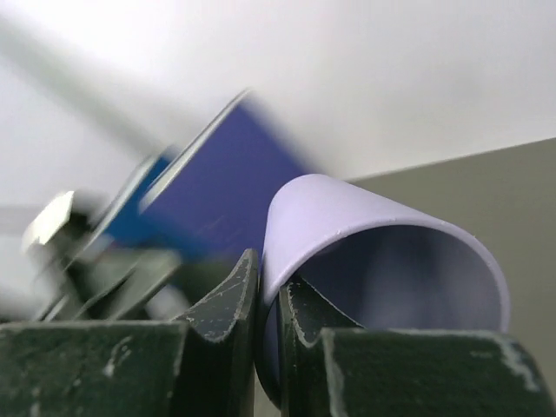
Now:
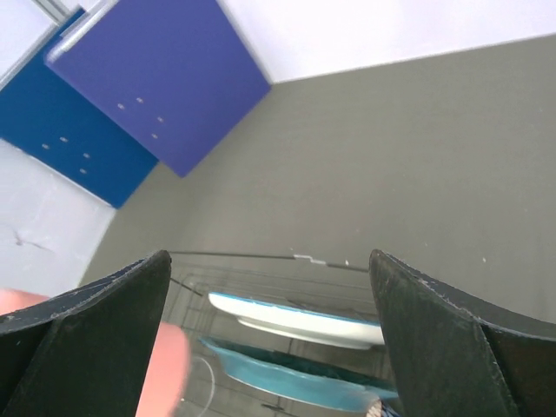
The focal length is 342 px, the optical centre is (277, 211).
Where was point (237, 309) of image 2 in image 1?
out of view
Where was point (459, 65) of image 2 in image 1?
[509, 162]
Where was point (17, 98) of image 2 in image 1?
[118, 232]
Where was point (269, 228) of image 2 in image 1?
hidden
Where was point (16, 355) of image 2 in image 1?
on the gripper
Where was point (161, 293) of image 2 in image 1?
on the gripper
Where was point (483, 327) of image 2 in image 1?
on the gripper
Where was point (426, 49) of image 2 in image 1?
[472, 148]
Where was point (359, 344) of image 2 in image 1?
out of view
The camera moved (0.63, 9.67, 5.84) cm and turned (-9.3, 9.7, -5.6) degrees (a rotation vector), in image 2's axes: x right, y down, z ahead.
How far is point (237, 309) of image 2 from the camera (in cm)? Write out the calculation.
Same point in image 1: out of view, so can't triangulate
Estimated depth ≈ 28.8 cm
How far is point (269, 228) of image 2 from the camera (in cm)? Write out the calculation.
Same point in image 1: hidden, so can't triangulate
Estimated depth ≈ 57.3 cm
